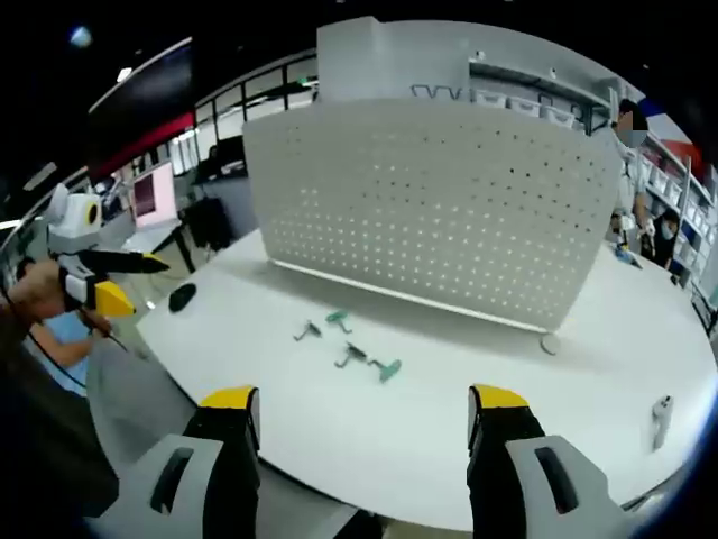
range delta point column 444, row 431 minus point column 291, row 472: 0.04 meters.
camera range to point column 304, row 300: 0.49 meters.
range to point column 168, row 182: 0.58 meters.
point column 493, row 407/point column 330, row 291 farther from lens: Point column 330, row 291.
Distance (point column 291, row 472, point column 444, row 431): 0.21 meters.
